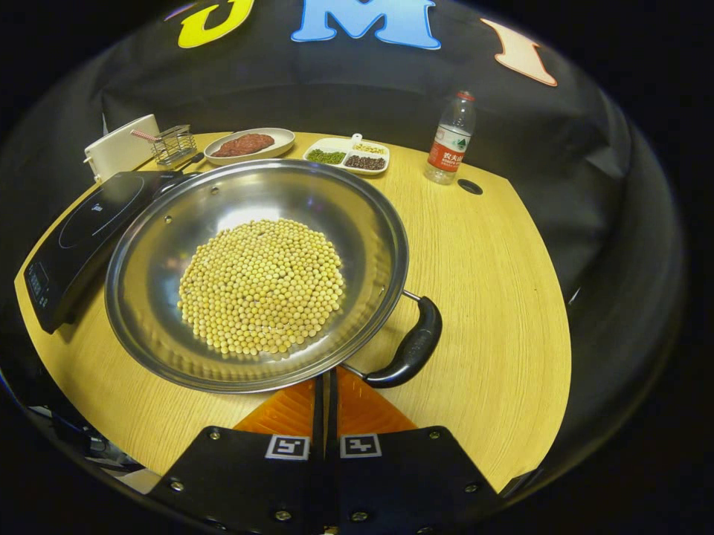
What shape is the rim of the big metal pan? Round
Camera distance of the pot located at column 256, row 272 (inches)? Just the number. 8.1
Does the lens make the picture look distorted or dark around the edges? Yes, curved fisheye distortion with dark edges
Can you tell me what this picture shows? A wide-angle view of a wooden tabletop holding a metal pan of round yellowish beans, a black cooktop, small dishes of food and a plastic bottle, with a gripper at the bottom edge.
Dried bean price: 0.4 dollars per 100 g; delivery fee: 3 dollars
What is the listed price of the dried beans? 0.4 dollars per 100 g
